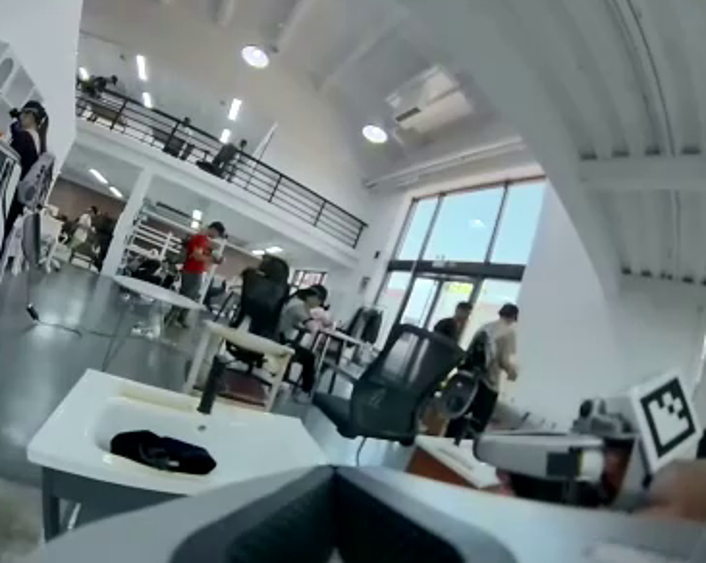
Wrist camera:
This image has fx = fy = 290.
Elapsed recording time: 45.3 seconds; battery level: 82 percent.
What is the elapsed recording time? The elapsed recording time is 45.3 seconds.
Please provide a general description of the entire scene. The photo shows a bright, high-ceilinged indoor space with white walls, tall windows and an upper level behind a black railing. Several people are standing or sitting among tables and office chairs. In the foreground there is a white sink basin with a dark, soft-looking item inside it.
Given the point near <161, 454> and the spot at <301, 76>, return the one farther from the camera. the spot at <301, 76>
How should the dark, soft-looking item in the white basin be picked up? Pinch a raised fold and lift gently.
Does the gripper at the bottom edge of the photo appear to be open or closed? It appears to be closed.
